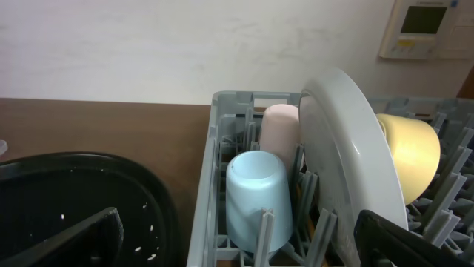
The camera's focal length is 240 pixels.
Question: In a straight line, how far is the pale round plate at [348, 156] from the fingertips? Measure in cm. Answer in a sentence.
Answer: From the fingertips, the distance to the pale round plate comes to 8.6 centimetres.

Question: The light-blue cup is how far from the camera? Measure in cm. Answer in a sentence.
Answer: The light-blue cup appears at a camera distance of 20.8 centimetres.

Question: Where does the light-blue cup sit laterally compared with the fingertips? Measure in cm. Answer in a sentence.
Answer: For the fingers to line up with the light-blue cup, the hand should shift 1.9 centimetres to the right.

